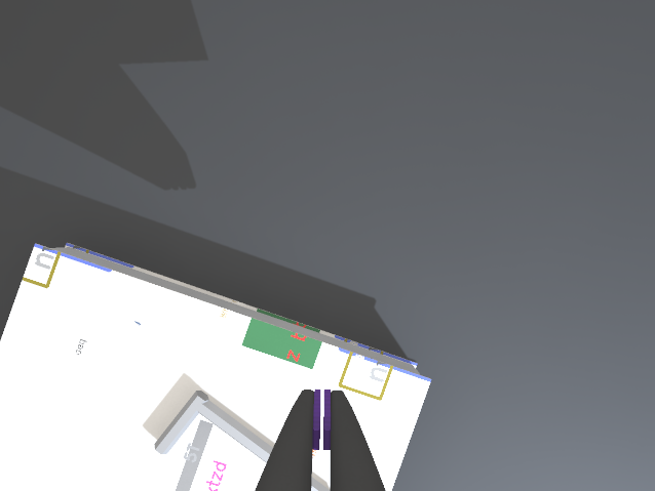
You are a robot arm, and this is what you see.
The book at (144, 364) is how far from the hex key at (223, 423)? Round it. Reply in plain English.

The vector from the hex key at (223, 423) to the book at (144, 364) has a length of 4 centimetres.

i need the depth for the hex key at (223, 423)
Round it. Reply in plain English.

The distance from the camera to the hex key at (223, 423) is 17 centimetres.

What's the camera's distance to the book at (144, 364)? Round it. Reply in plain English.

In camera coordinates, the book at (144, 364) has a depth of 18 centimetres.

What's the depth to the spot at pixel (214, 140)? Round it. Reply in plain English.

From the lens, the spot at pixel (214, 140) is about 20 centimetres away.

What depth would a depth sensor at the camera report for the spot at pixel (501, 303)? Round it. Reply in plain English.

From the viewpoint of this photo, the spot at pixel (501, 303) is 21 centimetres away.

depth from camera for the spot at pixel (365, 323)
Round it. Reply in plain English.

The spot at pixel (365, 323) has a depth from the camera of 21 centimetres.

